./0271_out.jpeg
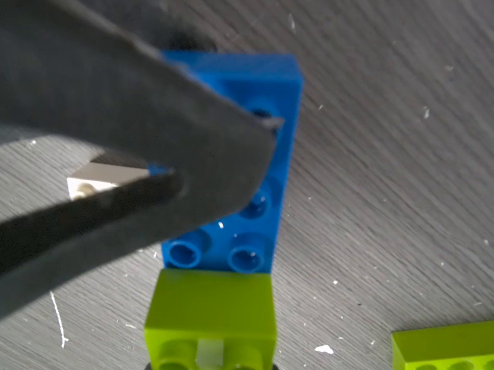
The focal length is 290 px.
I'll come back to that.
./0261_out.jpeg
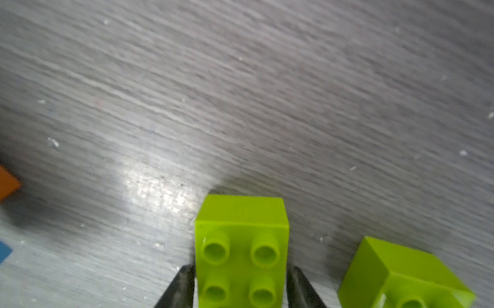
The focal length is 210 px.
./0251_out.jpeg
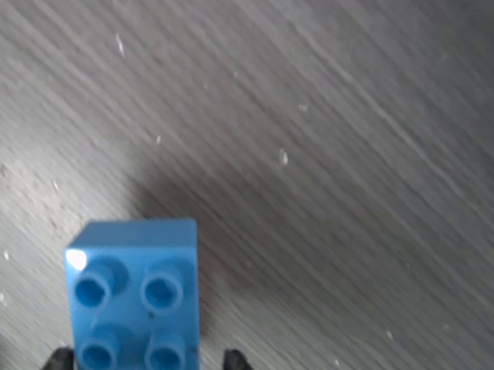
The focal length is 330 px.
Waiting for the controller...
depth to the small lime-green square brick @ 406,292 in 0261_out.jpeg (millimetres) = 72
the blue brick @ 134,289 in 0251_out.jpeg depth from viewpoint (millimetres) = 71
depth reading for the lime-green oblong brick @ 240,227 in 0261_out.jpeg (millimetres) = 70
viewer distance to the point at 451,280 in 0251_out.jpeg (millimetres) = 124
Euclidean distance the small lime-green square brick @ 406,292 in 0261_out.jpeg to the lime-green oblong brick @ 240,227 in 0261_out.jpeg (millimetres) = 60
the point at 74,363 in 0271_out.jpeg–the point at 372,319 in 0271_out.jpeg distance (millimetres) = 201
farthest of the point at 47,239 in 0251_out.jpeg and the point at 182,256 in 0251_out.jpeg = point at 47,239 in 0251_out.jpeg
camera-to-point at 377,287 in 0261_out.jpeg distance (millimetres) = 75
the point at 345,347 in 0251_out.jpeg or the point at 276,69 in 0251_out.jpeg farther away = point at 345,347 in 0251_out.jpeg
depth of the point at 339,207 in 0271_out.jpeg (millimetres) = 134
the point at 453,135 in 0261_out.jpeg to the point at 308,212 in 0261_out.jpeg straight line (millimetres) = 58
